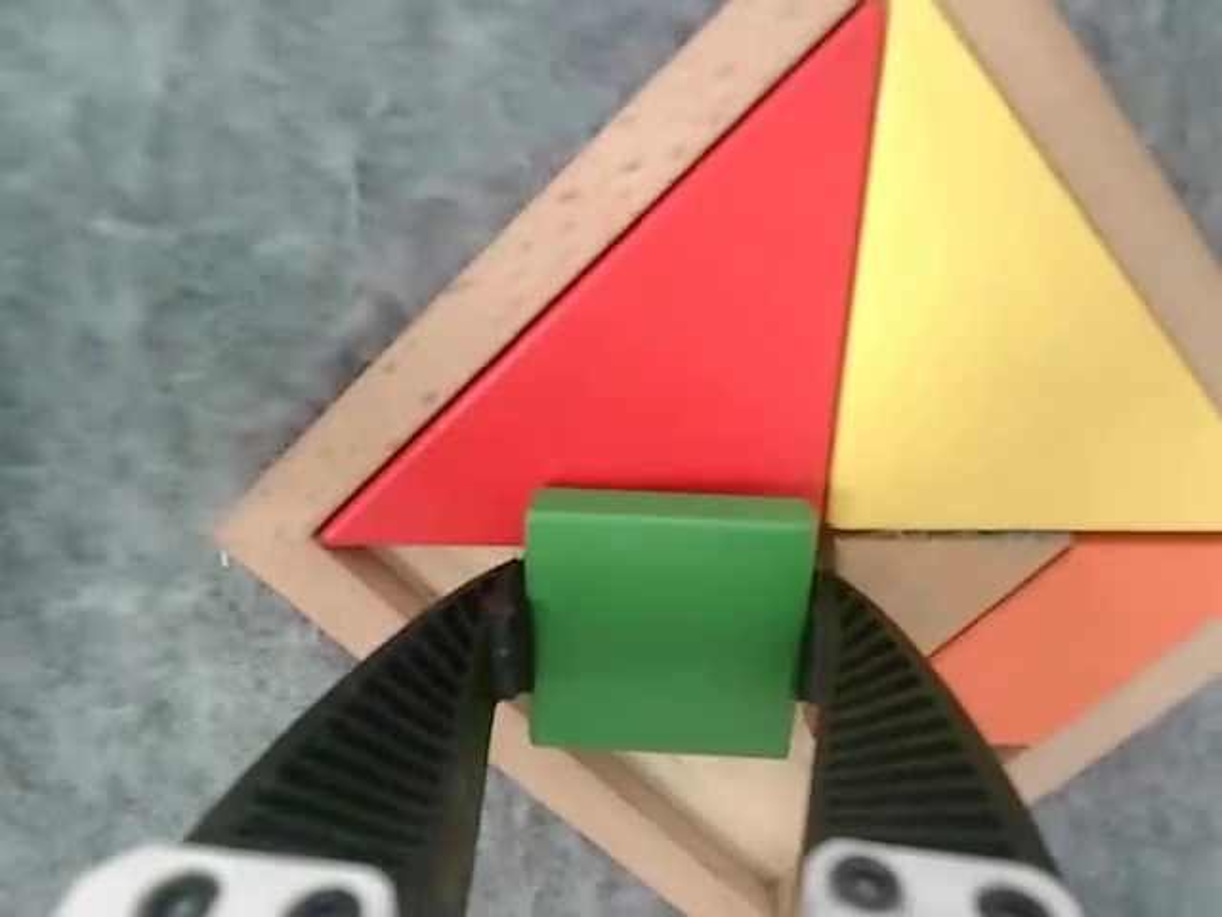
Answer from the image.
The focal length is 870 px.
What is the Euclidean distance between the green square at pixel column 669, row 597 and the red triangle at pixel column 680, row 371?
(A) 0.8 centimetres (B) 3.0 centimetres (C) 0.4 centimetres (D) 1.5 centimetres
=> B
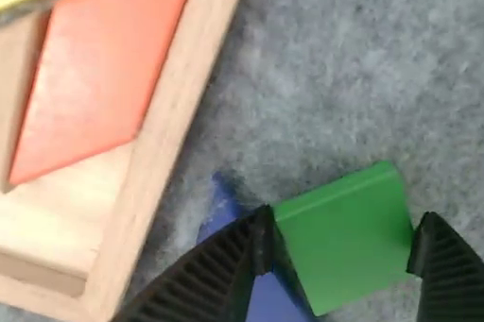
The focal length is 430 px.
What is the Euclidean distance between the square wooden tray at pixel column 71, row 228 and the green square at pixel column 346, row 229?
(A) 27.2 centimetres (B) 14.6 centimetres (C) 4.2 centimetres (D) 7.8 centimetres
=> D
